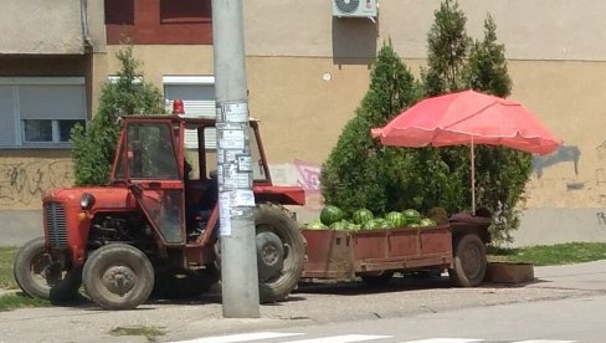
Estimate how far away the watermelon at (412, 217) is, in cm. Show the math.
Edges: (404, 215), (421, 215)
Actual size ≈ 24.9 cm
Apparent size = 421 - 404 = 17 px
Focal length ≈ 1220 px
Depth = focal length * actual size / apparent size = 1220 * 24.9 / 17 = 1786.9 cm
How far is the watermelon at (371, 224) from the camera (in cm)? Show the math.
Edges: (362, 225), (380, 223)
Actual size ≈ 25.3 cm
Apparent size = sqrt((380 - 362)^2 + (225 - 223)^2) = 18 px
Depth = focal length * actual size / apparent size = 1220 * 25.3 / 18 = 1714.8 cm
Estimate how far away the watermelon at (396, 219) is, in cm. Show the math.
Edges: (385, 218), (406, 218)
Actual size ≈ 29.8 cm
Apparent size = 406 - 385 = 21 px
Depth = focal length * actual size / apparent size = 1220 * 29.8 / 21 = 1731.2 cm
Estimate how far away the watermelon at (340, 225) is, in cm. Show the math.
Edges: (330, 226), (349, 225)
Actual size ≈ 26.9 cm
Apparent size = sqrt((349 - 330)^2 + (226 - 225)^2) = 19 px
Depth = focal length * actual size / apparent size = 1220 * 26.9 / 19 = 1727.3 cm
